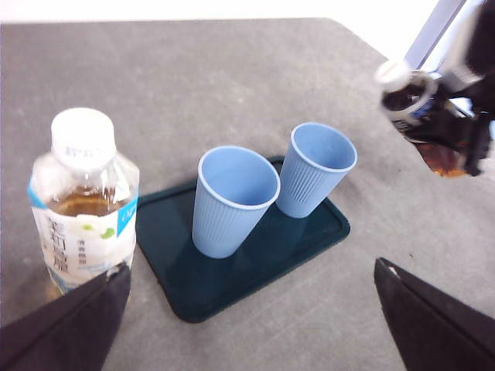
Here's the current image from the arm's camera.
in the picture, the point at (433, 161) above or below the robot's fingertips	Above.
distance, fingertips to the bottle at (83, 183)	13 cm.
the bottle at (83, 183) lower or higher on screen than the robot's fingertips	Higher.
